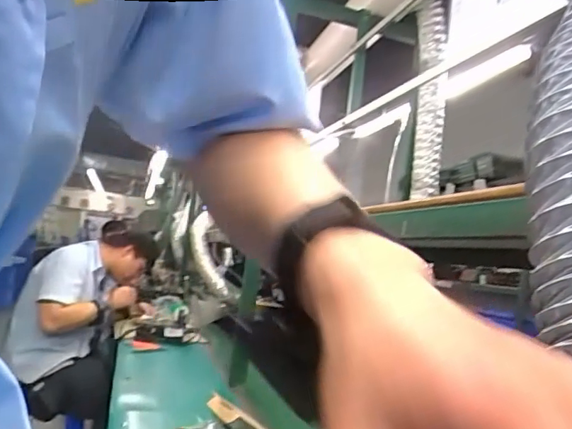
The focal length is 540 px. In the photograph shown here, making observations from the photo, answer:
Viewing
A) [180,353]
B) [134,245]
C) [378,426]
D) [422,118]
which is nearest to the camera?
[378,426]

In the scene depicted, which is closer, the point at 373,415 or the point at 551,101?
the point at 373,415

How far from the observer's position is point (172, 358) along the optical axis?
1925 mm

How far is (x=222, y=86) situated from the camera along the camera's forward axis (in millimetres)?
338

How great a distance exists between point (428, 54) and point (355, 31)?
0.237 m

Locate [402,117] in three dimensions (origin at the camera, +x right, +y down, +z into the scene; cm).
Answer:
(51.3, -42.9, 240.4)

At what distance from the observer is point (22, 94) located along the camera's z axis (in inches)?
8.00

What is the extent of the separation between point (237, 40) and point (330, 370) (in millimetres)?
207

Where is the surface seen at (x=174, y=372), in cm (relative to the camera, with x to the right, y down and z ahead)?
(-38.1, 54.0, 184.7)

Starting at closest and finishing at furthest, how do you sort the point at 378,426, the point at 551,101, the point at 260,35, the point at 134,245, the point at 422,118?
the point at 378,426
the point at 260,35
the point at 551,101
the point at 422,118
the point at 134,245

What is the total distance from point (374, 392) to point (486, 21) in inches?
38.33

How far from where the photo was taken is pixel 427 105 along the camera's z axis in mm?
1688

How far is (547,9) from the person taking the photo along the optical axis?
2.803 ft

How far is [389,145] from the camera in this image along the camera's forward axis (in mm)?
2513

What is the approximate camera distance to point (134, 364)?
1.872 m

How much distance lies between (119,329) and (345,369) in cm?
212.5

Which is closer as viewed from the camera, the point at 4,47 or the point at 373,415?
the point at 373,415

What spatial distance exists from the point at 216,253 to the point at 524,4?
1.873 metres

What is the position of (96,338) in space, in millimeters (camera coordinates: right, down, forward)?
(-838, 547, 2407)

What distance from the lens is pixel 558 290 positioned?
0.340 metres

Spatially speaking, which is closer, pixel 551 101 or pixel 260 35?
pixel 260 35

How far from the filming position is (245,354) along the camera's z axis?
1.482 m

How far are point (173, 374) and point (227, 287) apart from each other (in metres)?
0.666
